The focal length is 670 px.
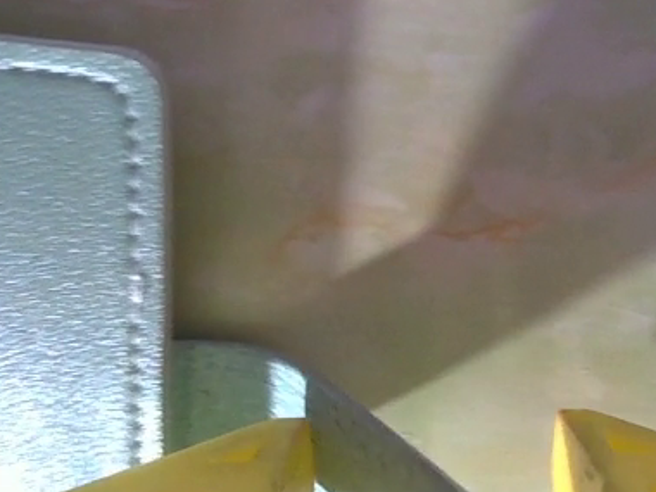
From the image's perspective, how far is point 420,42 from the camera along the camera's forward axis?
0.268 feet

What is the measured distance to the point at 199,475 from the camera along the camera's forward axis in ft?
0.259

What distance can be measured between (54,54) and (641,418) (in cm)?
9.6

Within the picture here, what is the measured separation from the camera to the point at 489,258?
0.092 metres

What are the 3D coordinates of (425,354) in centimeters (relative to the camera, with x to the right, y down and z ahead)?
(1.4, 1.6, 9.9)

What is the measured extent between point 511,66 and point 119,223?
0.055m

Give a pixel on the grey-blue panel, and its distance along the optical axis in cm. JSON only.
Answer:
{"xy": [2, 252], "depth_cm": 9.6}

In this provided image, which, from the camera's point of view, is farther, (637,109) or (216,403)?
(216,403)

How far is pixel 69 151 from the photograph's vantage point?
0.090 metres

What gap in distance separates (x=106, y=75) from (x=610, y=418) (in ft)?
0.252

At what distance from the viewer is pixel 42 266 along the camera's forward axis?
0.314 ft

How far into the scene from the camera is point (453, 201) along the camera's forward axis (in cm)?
8.9

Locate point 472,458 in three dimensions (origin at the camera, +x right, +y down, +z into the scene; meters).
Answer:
(0.023, 0.033, 0.106)

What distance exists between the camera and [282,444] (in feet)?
0.277

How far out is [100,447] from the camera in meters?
0.104

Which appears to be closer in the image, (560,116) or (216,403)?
(560,116)
